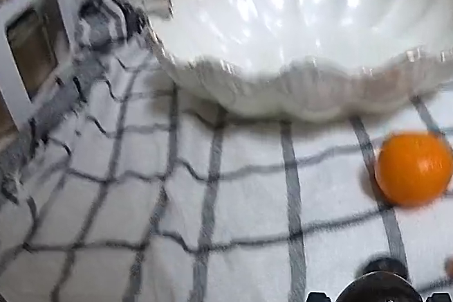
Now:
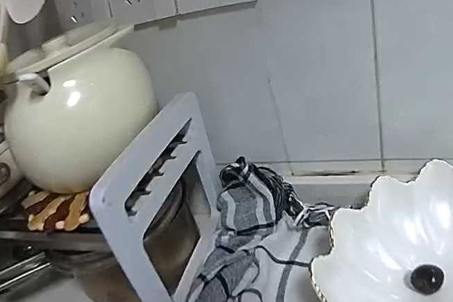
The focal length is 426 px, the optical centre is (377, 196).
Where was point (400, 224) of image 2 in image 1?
[234, 3]
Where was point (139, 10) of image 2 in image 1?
out of view
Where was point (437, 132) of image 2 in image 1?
out of view
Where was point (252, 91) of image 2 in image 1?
out of view
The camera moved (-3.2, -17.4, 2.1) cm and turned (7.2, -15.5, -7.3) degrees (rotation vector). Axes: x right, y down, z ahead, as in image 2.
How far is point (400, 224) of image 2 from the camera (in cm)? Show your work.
Match in image 1: (234, 3)
Lens distortion: too large to triangulate
Estimated depth ≈ 40.6 cm
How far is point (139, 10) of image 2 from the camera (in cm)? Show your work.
Match in image 1: out of view, so can't triangulate
Estimated depth ≈ 35.9 cm
